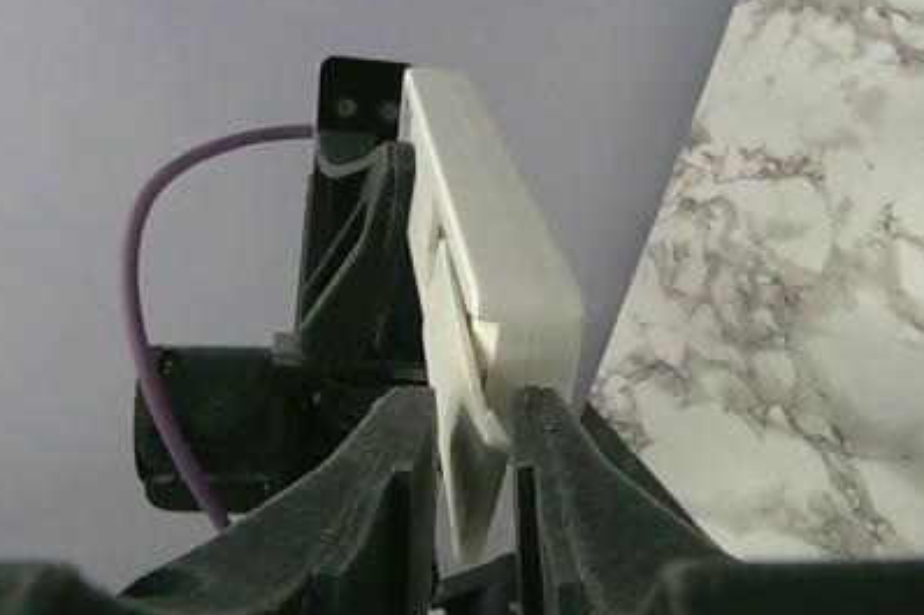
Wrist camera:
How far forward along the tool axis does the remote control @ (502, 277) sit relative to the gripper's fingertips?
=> about 0.019 meters
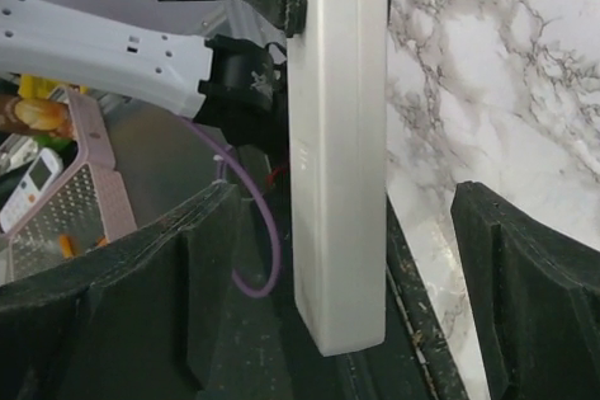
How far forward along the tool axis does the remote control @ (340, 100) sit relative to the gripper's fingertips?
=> about 0.006 meters
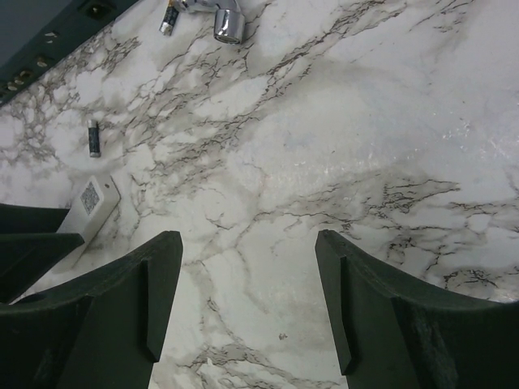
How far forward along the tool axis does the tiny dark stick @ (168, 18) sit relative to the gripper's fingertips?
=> about 0.223 meters
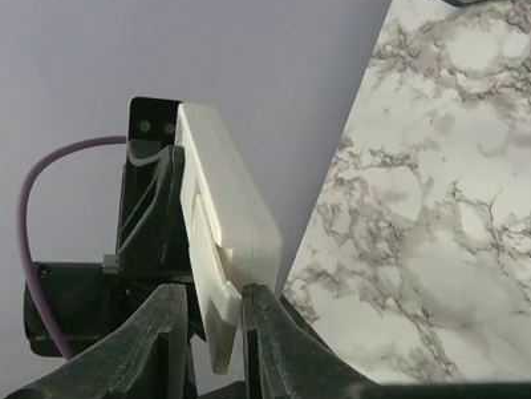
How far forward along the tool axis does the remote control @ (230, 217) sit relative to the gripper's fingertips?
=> about 0.023 meters
